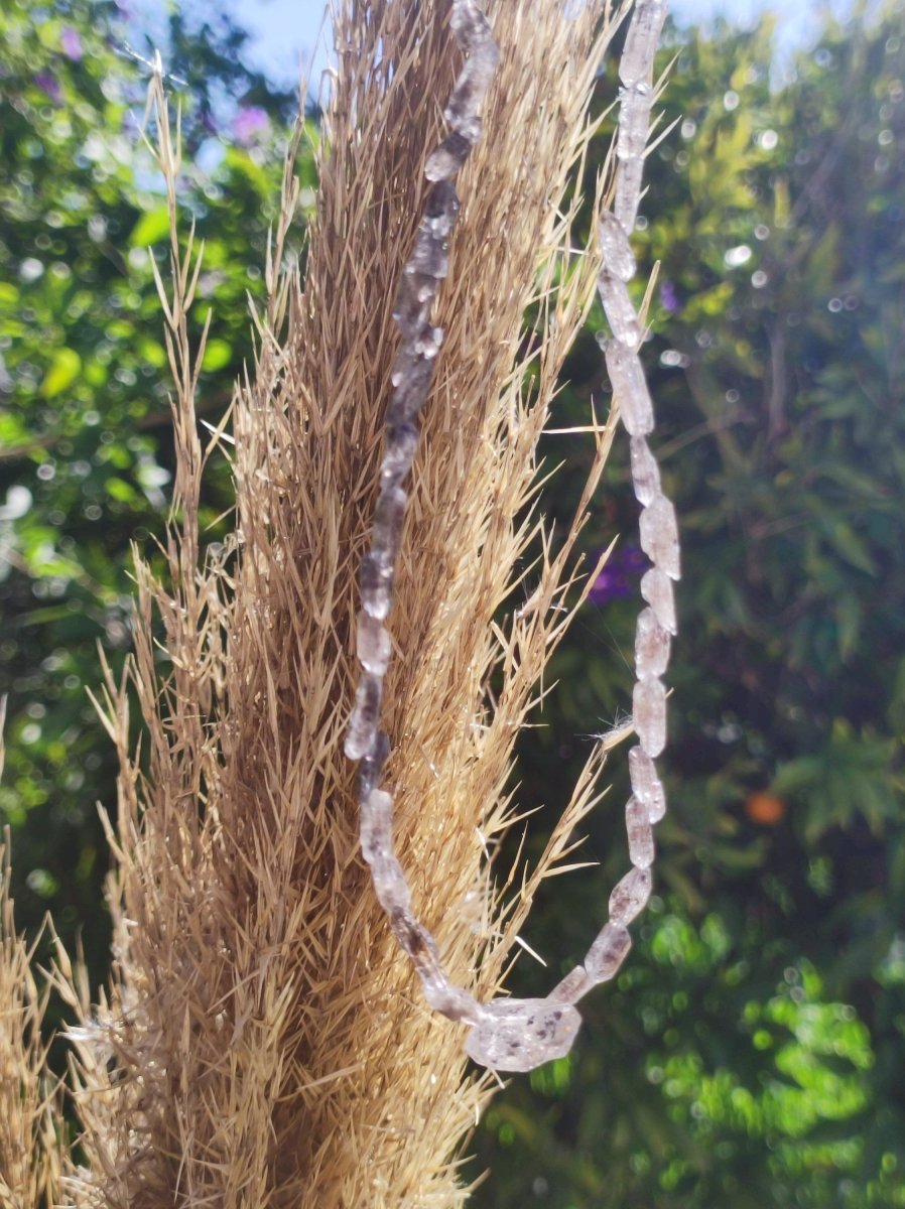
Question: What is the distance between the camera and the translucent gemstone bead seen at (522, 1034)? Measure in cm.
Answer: 22.7 centimeters

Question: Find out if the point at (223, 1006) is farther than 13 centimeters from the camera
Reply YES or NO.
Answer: YES

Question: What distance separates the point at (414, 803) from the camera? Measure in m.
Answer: 0.250 meters

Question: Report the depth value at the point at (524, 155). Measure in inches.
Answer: 9.2 inches

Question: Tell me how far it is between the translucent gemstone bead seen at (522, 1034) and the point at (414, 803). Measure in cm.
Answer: 4.5 centimeters

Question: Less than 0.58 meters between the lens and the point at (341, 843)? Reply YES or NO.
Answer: YES

